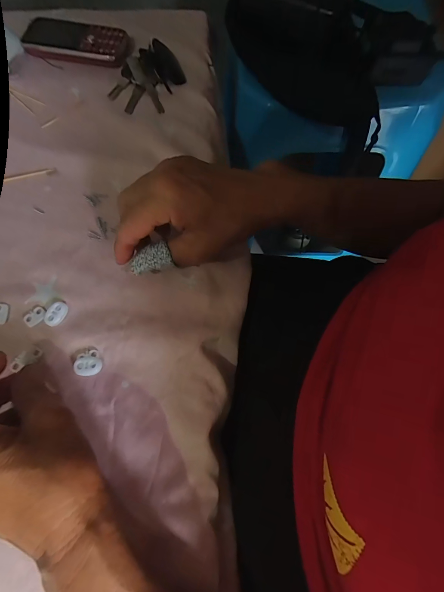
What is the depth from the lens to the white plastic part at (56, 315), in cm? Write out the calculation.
Edges: (65, 303), (46, 324)
Actual span across the line of sight ≈ 2.5 cm
Apparent span = √((65 − 46)² + (324 − 303)²) = 28 px
Focal length ≈ 300 px
Depth = focal length × actual span ÷ apparent span = 300 × 2.5 ÷ 28 = 26.8 cm
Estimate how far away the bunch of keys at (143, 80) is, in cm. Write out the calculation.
Edges: (170, 50), (125, 112)
Actual span across the line of sight ≈ 9.0 cm
Apparent span = √((170 − 125)² + (112 − 50)²) = 77 px
Depth = focal length × actual span ÷ apparent span = 300 × 9.0 ÷ 77 = 35.1 cm
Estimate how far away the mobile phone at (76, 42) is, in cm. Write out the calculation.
Edges: (22, 35), (130, 50)
Actual span across the line of sight ≈ 13.3 cm
Apparent span = √((130 − 22)² + (50 − 35)²) = 109 px
Depth = focal length × actual span ÷ apparent span = 300 × 13.3 ÷ 109 = 36.6 cm
